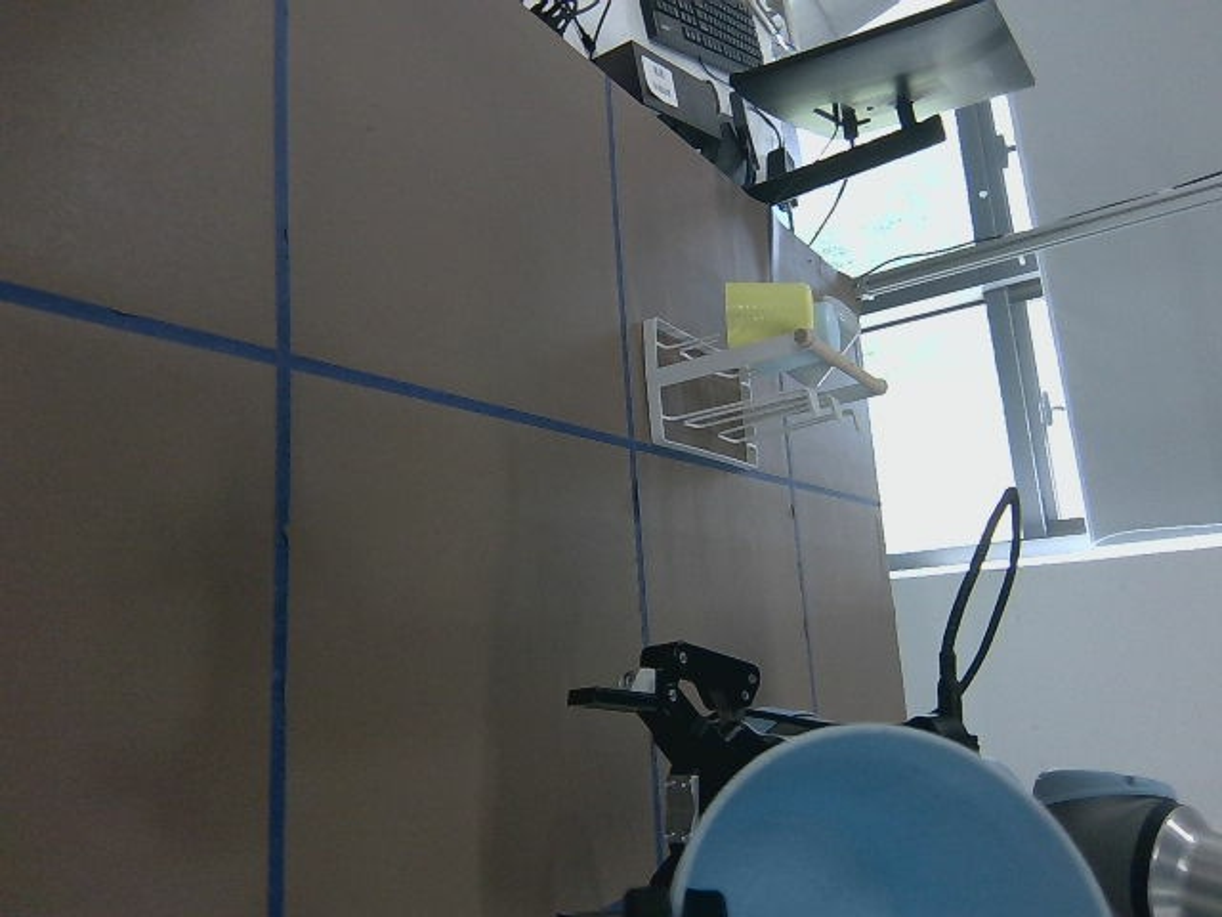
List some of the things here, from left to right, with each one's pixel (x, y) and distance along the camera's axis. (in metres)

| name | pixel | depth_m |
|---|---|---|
| black box | [690, 106] | 1.208 |
| white dish rack | [705, 400] | 1.010 |
| yellow sponge | [755, 312] | 0.870 |
| computer monitor | [904, 73] | 1.196 |

